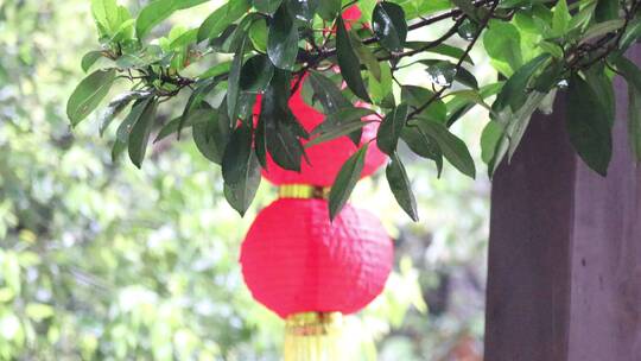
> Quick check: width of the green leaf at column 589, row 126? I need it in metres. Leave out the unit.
0.04
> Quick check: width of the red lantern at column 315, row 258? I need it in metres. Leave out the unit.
0.23
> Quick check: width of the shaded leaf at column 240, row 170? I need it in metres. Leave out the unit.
0.03
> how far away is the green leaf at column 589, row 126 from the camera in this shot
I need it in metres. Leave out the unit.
1.70
